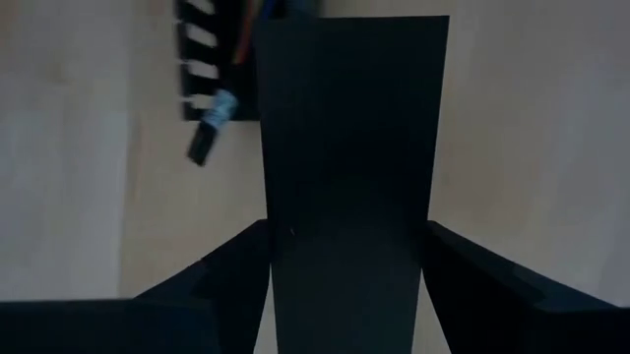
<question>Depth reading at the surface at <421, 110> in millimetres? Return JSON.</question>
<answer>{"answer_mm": 85}</answer>
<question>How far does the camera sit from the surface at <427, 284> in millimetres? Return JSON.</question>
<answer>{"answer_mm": 96}</answer>
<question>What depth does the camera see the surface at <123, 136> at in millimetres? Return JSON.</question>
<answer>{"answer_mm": 189}</answer>
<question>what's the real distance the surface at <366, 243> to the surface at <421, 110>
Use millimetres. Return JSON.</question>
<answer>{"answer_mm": 41}</answer>
